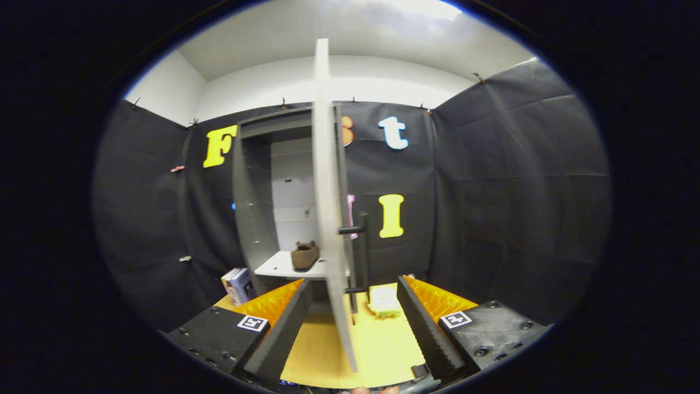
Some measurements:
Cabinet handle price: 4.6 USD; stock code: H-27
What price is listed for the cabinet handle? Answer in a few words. 4.6 USD
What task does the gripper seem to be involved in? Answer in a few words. Opening or closing a cabinet door
Relative to the camera, is point column 428, row 155 farther off than the shoe cabinet at column 252, row 197? (yes/no) yes
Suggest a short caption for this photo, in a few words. Gripper facing an open cabinet
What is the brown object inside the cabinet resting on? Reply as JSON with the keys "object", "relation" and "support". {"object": "brown object", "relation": "on", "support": "white shelf"}
